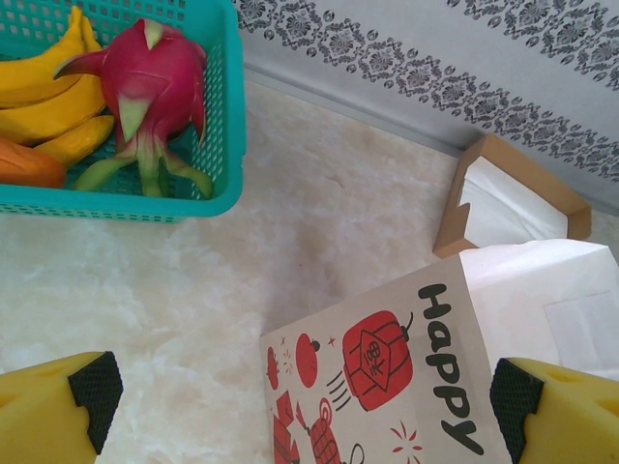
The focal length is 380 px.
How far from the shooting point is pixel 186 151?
1.363ft

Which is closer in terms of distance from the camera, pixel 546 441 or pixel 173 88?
pixel 546 441

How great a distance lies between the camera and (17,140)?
1.098ft

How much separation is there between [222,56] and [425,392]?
0.346 metres

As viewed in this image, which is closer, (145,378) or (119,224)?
(145,378)

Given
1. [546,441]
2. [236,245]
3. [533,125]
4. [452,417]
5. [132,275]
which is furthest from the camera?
[533,125]

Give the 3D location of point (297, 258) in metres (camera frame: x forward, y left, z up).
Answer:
(0.429, 0.006, -0.026)

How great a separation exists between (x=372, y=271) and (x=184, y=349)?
0.231 metres

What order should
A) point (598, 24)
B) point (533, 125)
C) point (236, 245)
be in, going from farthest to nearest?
1. point (533, 125)
2. point (598, 24)
3. point (236, 245)

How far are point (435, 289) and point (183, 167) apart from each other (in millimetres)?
269

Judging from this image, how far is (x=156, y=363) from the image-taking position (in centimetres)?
33.7

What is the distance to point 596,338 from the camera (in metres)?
0.206

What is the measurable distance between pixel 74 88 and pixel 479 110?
526 millimetres

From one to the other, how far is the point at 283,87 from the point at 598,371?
470 mm

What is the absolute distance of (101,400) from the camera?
8.8 centimetres

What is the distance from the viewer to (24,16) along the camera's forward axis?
0.379 metres

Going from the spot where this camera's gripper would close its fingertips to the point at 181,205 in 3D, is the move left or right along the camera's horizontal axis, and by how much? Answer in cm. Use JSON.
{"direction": "left", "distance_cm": 9.4}

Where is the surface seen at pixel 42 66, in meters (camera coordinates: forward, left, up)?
(0.332, 0.231, 0.149)

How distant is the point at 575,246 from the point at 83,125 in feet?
1.317

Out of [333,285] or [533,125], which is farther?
[533,125]

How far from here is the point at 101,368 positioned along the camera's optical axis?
8.8 cm

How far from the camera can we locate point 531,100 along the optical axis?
0.541m

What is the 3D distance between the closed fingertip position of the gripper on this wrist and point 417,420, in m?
0.111

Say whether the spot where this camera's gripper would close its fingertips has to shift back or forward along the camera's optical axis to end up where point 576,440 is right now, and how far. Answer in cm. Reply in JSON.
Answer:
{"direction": "back", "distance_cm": 2.6}

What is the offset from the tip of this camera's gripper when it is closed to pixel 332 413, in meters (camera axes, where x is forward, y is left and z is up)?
(0.147, -0.018, -0.079)

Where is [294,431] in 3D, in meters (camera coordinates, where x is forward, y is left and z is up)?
(0.292, 0.007, -0.152)

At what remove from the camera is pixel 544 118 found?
568 mm
